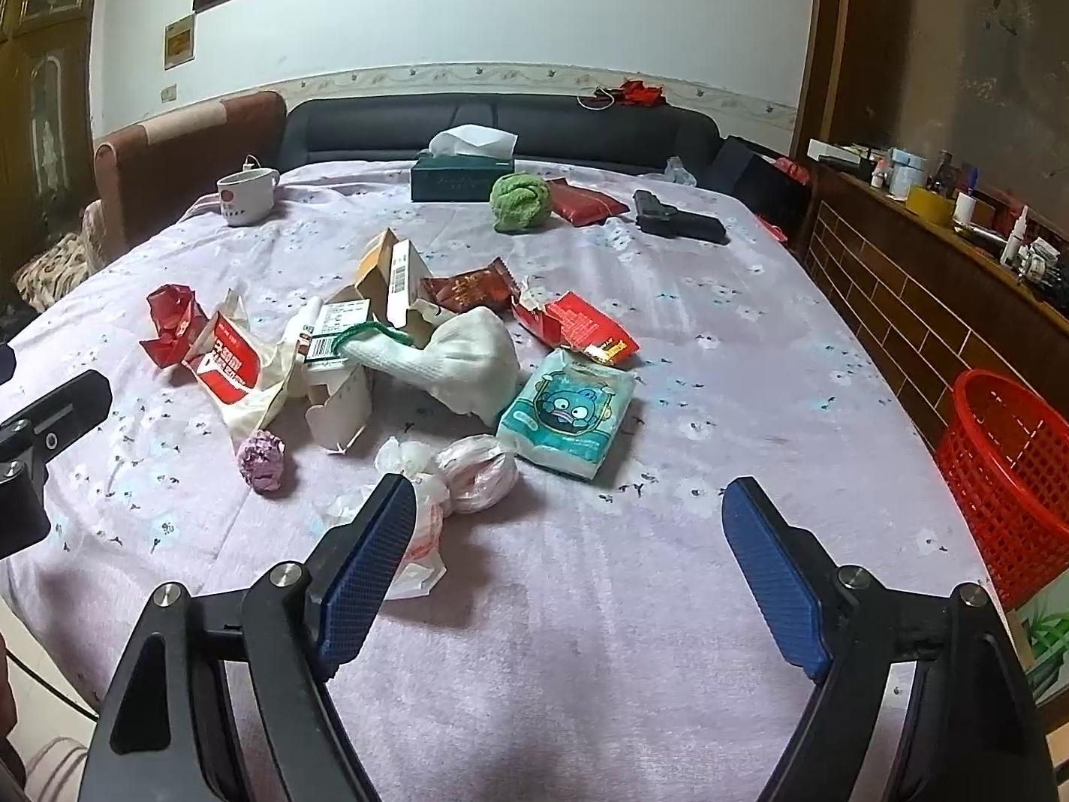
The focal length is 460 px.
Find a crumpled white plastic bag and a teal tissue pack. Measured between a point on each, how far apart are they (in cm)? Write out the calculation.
Crumpled white plastic bag: pixel (457, 476), depth ~ 19.0 cm
Teal tissue pack: pixel (569, 411), depth ~ 24.2 cm
Gap across the image ~ 5.3 cm
Depth gap = 24.2 - 19.0 = 5.2 cm
Straight-line distance = sqrt(gap across the image**2 + depth gap**2) = sqrt(5.3**2 + 5.2**2) = 7.4 cm
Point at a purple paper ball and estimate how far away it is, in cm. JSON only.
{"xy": [262, 458], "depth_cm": 18.1}
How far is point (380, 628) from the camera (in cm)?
14.5
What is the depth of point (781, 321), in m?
0.394
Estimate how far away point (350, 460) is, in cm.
21.7
